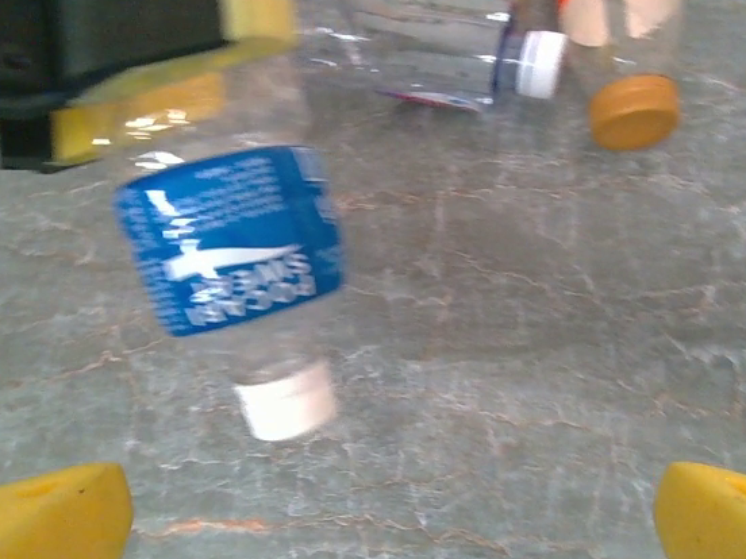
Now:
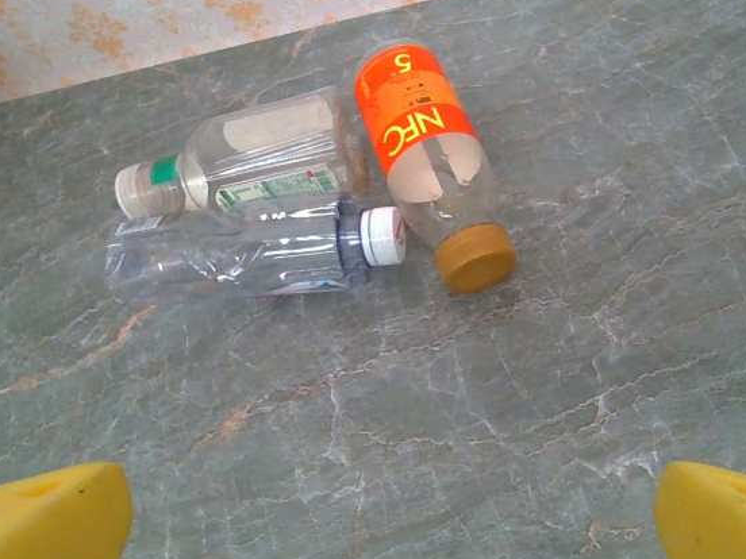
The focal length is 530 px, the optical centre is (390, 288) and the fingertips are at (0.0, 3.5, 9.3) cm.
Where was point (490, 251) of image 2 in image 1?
[659, 107]
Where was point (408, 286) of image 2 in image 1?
[543, 128]
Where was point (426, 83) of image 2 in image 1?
out of view
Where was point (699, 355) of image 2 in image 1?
out of view
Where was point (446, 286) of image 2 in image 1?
[587, 138]
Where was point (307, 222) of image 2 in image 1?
[471, 24]
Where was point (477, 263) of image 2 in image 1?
[639, 117]
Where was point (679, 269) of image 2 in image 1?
out of view
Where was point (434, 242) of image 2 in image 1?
[593, 86]
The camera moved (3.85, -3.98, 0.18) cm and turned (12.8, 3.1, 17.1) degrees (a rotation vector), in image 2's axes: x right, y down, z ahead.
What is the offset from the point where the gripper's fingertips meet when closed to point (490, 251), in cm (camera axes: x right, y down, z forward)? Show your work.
In image 1: (659, 107)
Lens distortion: small
With the camera's turn undone = (659, 107) rotated by (-12.8, -3.1, -17.1) degrees = (567, 173)
Shift in y = 173 - 251 = -78 px
Pixels from centre = 173 - 288 = -115 px
Depth = (focal length * move down - pixels from centre * move ahead) / shift = (530 * (-3.98) - (-115) * 0.18) / (-78) = (-2109.4 - (-20.7)) / (-78) = -2088.7 / (-78) = 26.8 cm
Right of the camera = (x - centre x) * depth / focal length = (490 - 390) * 26.8 / 530 = 5.1 cm
Down from the camera = (y - centre y) * depth / focal length = (251 - 288) * 26.8 / 530 = -1.9 cm
From the fingertips = (right, down, depth) - fingertips = (5.1, -1.9, 26.8) - (0.0, 3.5, 9.3) = (5.1, -5.4, 17.5) cm
Would closing now pinch that exact spot? no
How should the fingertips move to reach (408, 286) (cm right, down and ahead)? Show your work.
In image 1: (543, 128)
Lens distortion: small
With the camera's turn undone = (543, 128) rotated by (-12.8, -3.1, -17.1) degrees = (473, 219)
Shift in y = 219 - 286 = -67 px
Pixels from centre = 219 - 288 = -69 px
Depth = (focal length * move down - pixels from centre * move ahead) / shift = (530 * (-3.98) - (-69) * 0.18) / (-67) = (-2109.4 - (-12.42)) / (-67) = -2096.98 / (-67) = 31.3 cm
Right of the camera = (x - centre x) * depth / focal length = (408 - 390) * 31.3 / 530 = 1.1 cm
Down from the camera = (y - centre y) * depth / focal length = (286 - 288) * 31.3 / 530 = -0.1 cm
From the fingertips = (right, down, depth) - fingertips = (1.1, -0.1, 31.3) - (0.0, 3.5, 9.3) = (1.1, -3.6, 22.0) cm
Would closing now pinch that exact spot? no
